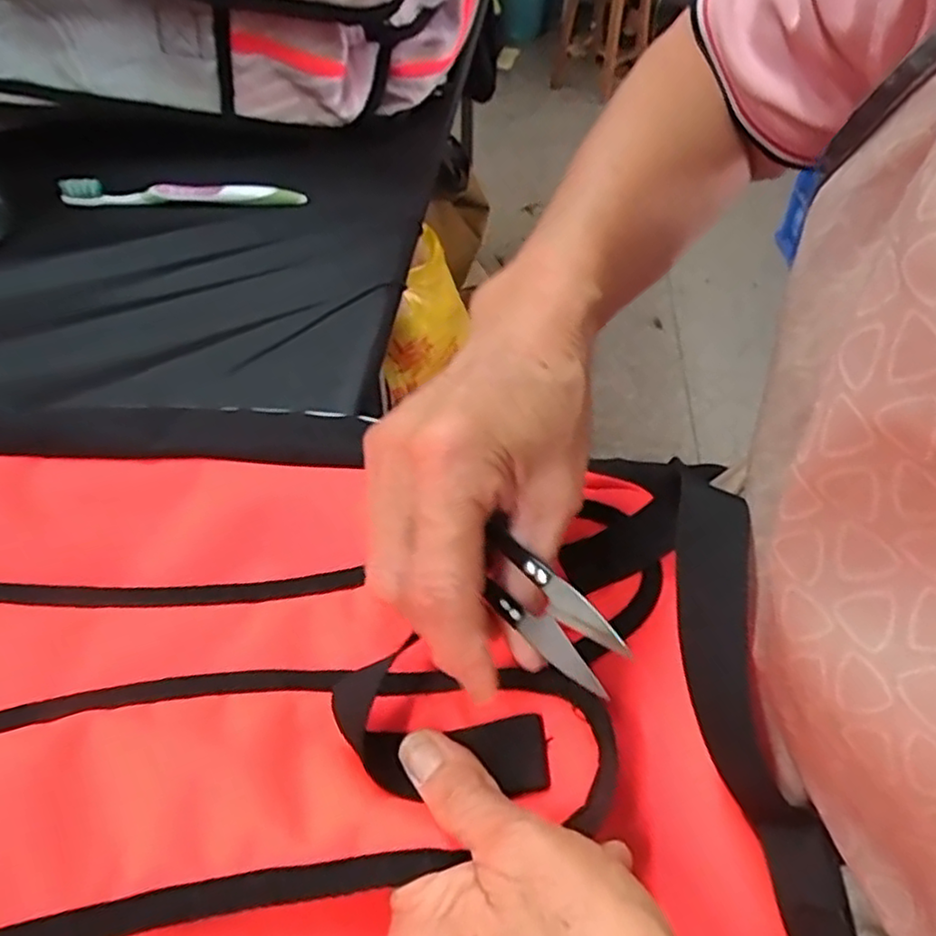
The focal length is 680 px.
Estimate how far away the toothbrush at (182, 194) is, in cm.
53.5
